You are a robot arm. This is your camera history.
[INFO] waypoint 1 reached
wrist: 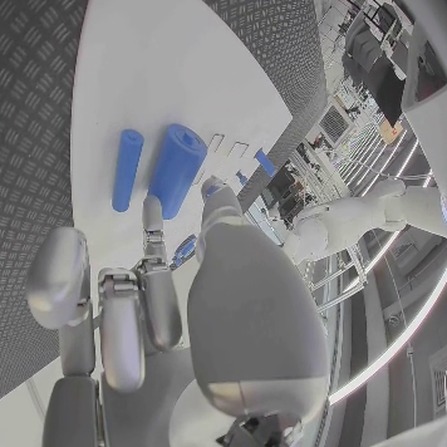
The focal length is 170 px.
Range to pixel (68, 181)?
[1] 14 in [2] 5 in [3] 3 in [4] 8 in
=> [3]
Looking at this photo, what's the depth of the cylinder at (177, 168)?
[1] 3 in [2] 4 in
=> [2]
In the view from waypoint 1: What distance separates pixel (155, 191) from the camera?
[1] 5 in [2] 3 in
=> [1]
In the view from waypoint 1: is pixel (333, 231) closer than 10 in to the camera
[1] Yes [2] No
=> [2]
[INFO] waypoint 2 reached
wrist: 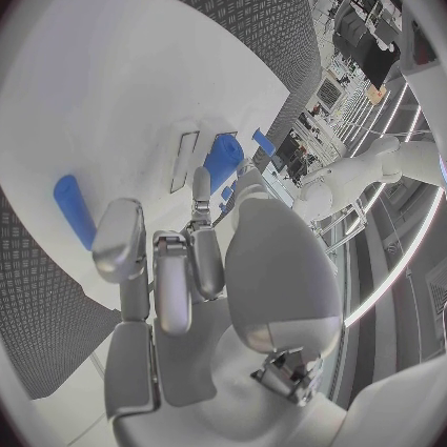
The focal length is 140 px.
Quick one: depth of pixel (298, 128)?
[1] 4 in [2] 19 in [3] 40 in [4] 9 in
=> [3]
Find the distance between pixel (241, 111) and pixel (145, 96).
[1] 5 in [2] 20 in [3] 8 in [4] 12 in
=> [1]
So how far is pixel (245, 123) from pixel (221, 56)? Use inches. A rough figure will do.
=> 4 in
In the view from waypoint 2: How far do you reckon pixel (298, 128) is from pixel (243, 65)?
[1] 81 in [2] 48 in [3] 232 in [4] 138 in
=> [2]
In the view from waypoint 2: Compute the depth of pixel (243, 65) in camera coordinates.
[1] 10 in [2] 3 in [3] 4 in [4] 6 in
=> [3]
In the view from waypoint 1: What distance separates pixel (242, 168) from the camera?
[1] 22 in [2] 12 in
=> [2]
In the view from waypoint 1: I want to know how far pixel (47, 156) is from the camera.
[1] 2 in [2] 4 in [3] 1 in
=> [1]
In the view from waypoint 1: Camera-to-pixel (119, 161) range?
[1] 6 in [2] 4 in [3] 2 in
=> [2]
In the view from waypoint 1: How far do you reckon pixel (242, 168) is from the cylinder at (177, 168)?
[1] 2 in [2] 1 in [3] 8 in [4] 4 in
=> [3]
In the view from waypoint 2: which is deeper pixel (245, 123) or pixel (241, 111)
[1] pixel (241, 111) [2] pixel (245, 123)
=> [2]
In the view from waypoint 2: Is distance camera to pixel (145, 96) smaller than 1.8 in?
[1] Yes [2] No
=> [2]
